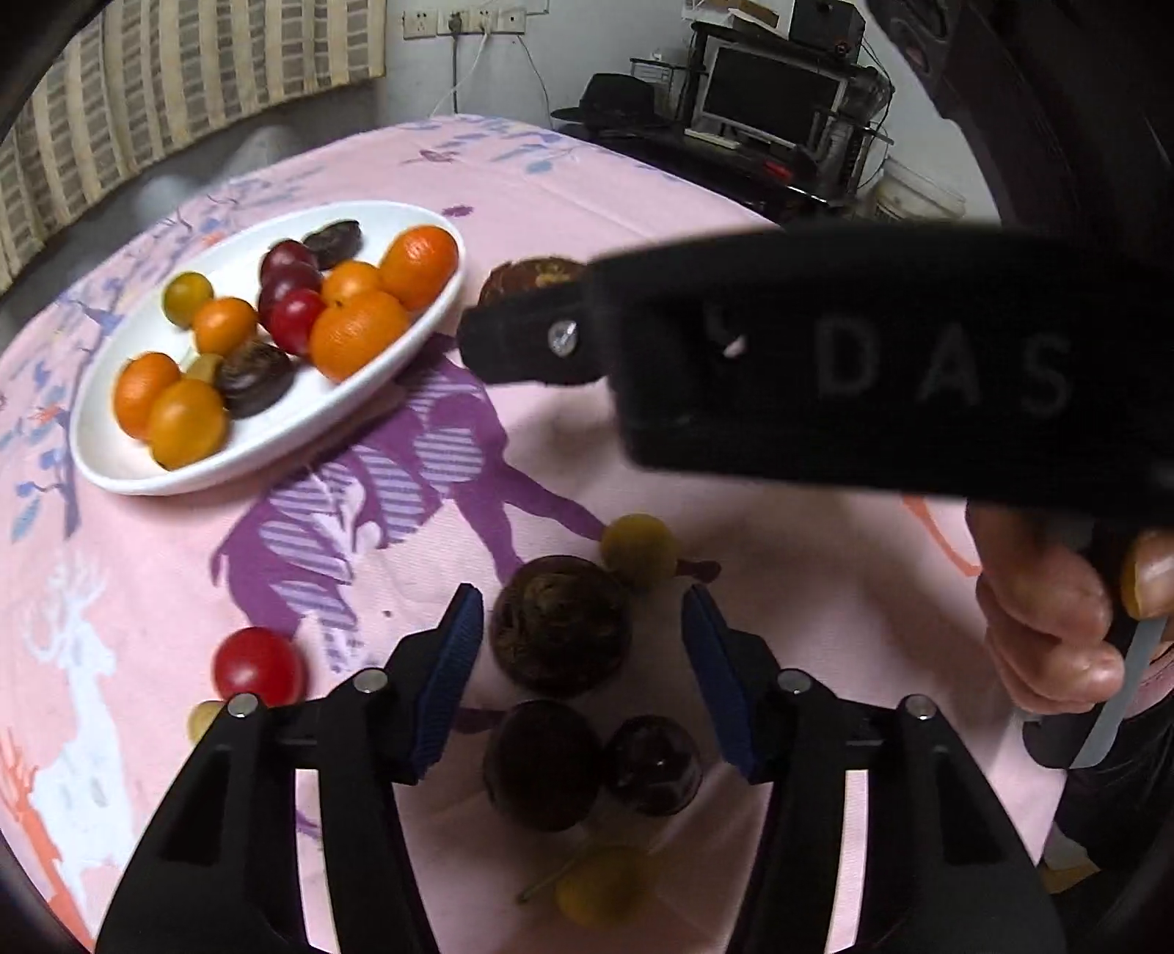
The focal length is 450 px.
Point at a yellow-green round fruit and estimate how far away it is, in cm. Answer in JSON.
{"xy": [637, 548], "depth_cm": 13.8}
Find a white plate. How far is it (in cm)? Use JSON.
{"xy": [328, 405], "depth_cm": 13.7}
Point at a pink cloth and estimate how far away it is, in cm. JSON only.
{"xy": [348, 548], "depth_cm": 14.4}
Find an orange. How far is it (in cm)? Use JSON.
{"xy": [417, 266], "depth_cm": 17.2}
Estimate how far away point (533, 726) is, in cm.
10.1
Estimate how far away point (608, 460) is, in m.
0.176
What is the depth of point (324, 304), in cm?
17.1
